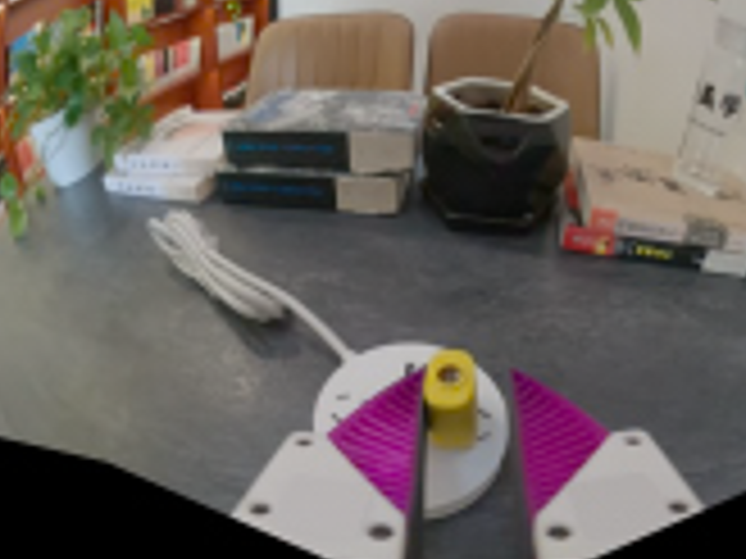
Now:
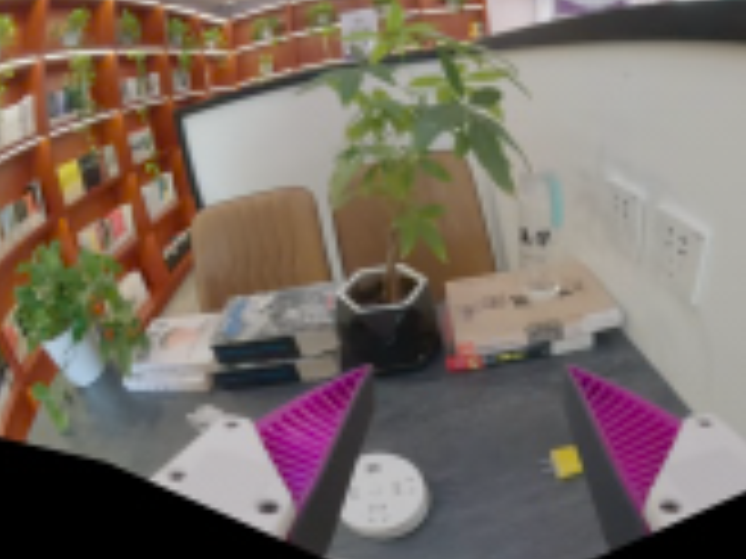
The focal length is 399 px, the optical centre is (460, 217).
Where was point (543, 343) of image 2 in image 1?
[698, 248]
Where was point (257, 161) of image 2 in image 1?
[351, 0]
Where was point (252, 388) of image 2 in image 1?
[261, 207]
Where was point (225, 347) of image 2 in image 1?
[241, 135]
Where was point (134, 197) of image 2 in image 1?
[206, 32]
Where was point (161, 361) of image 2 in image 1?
[156, 154]
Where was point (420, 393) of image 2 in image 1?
[515, 267]
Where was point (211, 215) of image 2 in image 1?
[284, 28]
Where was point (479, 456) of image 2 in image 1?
[597, 392]
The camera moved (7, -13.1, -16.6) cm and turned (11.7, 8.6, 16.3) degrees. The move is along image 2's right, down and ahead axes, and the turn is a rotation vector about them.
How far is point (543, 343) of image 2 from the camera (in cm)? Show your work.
Same point in image 1: (698, 248)
Lens distortion: too large to triangulate
Depth by eye ~ 51.2 cm
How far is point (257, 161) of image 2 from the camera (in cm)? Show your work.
Same point in image 1: (351, 0)
Lens distortion: too large to triangulate
Depth by eye ~ 142.9 cm
